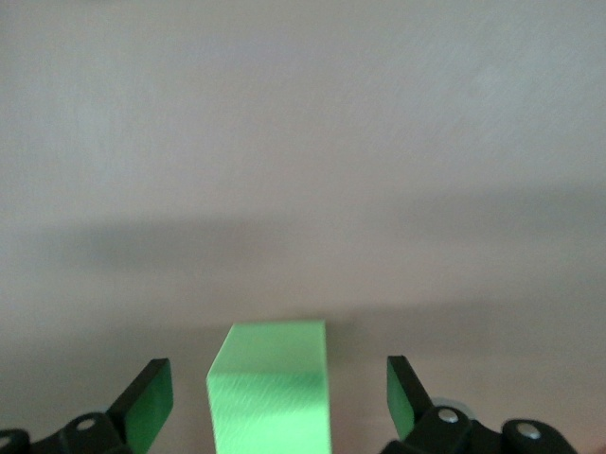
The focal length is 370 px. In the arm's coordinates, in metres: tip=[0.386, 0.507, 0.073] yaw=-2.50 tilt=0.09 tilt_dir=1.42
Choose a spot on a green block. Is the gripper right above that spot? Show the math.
Green block: pixel (270, 378)
Where the gripper would land: (294, 302)
Offset right in the picture ≈ -0.006 m
Offset up in the picture ≈ -0.011 m
Picture right, in the arm's axes = (cos(yaw), sin(yaw)) = (cos(-2.50), sin(-2.50)) = (-0.801, -0.598)
Picture up, in the arm's axes = (-sin(yaw), cos(yaw)) = (0.598, -0.801)
Move = offset right × picture right + offset up × picture up = -0.006 × (-0.801, -0.598) + (-0.011) × (0.598, -0.801) = (-0.002, 0.012) m
Goal = tip + move = (0.386, 0.507) + (-0.002, 0.012) = (0.384, 0.519) m
Distance to move = √((-0.002)² + 0.012²) = 0.012 m
Lined up (within 0.02 m)? 0.012 < 0.02, so yes
